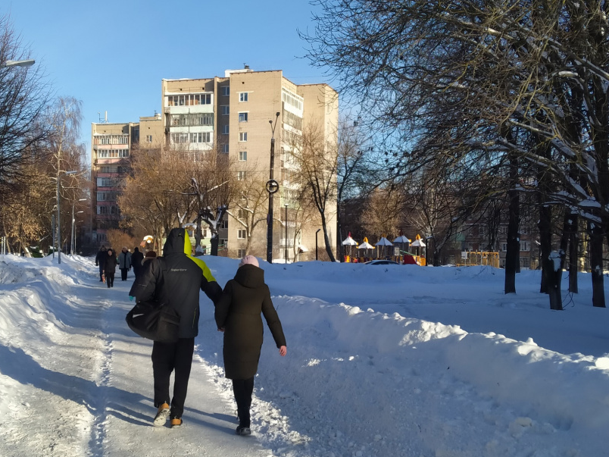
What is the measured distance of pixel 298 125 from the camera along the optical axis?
71819mm

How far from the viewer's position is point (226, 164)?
158 ft

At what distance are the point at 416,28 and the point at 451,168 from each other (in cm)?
263

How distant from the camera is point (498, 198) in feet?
41.8

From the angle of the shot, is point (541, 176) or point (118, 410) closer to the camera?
point (118, 410)

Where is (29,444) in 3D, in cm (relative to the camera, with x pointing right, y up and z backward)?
(-245, -193, -552)

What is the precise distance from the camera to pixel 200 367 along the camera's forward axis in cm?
952

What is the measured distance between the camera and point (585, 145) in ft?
34.7

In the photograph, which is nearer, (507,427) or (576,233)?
(507,427)

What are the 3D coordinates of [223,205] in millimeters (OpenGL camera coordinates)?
(-5963, 1729, -46943)

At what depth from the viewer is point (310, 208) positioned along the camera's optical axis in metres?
51.0

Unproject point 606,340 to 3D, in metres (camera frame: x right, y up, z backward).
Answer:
(5.59, -2.09, -12.54)

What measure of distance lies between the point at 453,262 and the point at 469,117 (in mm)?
65489

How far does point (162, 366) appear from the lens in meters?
6.35

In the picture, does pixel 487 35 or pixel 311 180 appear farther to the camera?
pixel 311 180

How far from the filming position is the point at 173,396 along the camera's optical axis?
6.21 metres

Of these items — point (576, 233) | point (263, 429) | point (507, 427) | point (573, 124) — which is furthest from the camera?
point (576, 233)

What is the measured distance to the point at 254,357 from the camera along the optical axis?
243 inches

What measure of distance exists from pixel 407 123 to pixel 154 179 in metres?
38.4

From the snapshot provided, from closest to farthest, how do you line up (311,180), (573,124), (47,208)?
1. (573,124)
2. (311,180)
3. (47,208)

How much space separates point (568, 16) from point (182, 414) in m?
8.55

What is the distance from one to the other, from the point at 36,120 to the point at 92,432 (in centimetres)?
1719

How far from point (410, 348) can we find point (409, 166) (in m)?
4.63
